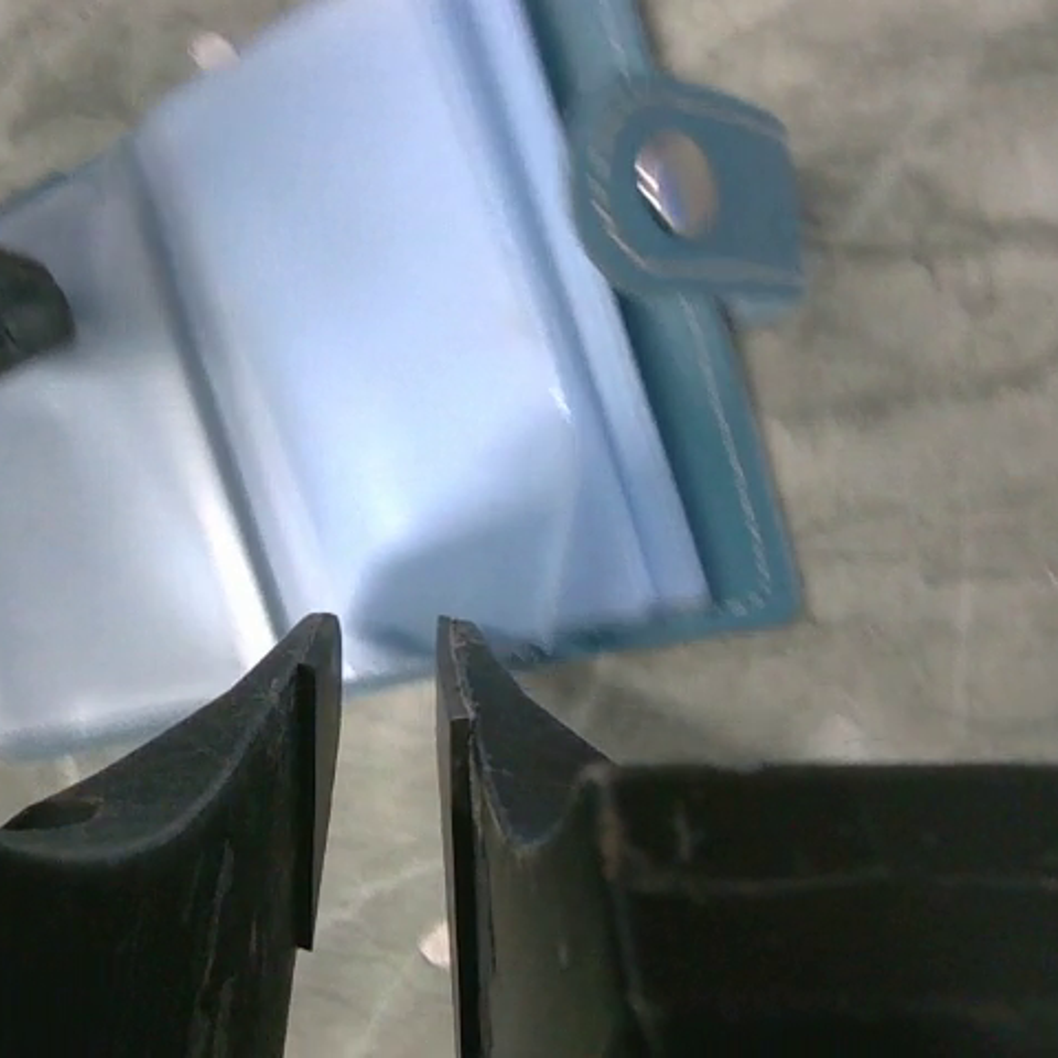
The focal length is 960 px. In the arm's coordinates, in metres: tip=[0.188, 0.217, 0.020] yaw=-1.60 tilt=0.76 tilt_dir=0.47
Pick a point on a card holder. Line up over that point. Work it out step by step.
Card holder: pixel (384, 417)
Where the gripper would land: (418, 624)
Error right in the image ≈ -0.006 m
Error up in the image ≈ 0.035 m
Image right, in the arm's axes = (cos(yaw), sin(yaw)) = (cos(-1.60), sin(-1.60)) = (-0.029, -1.000)
Image up, in the arm's axes = (-sin(yaw), cos(yaw)) = (1.000, -0.029)
Move = error right × image right + error up × image up = -0.006 × (-0.029, -1.000) + 0.035 × (1.000, -0.029) = (0.035, 0.005) m
Goal = tip + move = (0.188, 0.217) + (0.035, 0.005) = (0.223, 0.222) m
Distance to move = √(0.035² + 0.005²) = 0.035 m
Already lined up (within 0.02 m)? 0.035 ≥ 0.02, so no
